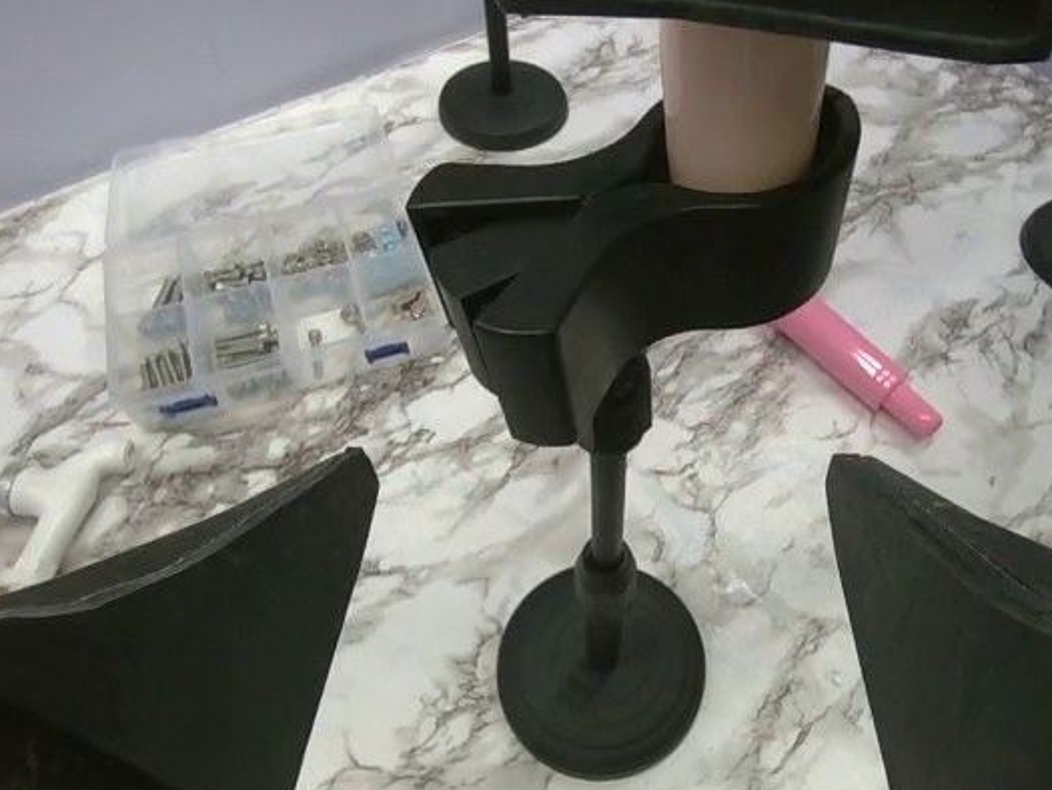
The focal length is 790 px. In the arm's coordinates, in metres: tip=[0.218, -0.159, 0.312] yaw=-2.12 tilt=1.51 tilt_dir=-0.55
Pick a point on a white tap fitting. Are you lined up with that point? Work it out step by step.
White tap fitting: pixel (57, 498)
Spot straight below the gripper: (591, 766)
Gap right in the picture ≈ -0.301 m
Gap up in the picture ≈ 0.129 m
Picture right, in the arm's axes = (cos(yaw), sin(yaw)) = (cos(-2.12), sin(-2.12)) = (-0.522, -0.853)
Picture up, in the arm's axes = (-sin(yaw), cos(yaw)) = (0.853, -0.522)
Move = gap right × picture right + gap up × picture up = -0.301 × (-0.522, -0.853) + 0.129 × (0.853, -0.522) = (0.267, 0.189) m
New position = tip + move = (0.218, -0.159) + (0.267, 0.189) = (0.485, 0.030) m
Distance to move = √(0.267² + 0.189²) = 0.327 m
Lined up (within 0.02 m)? 0.327 ≥ 0.02, so no
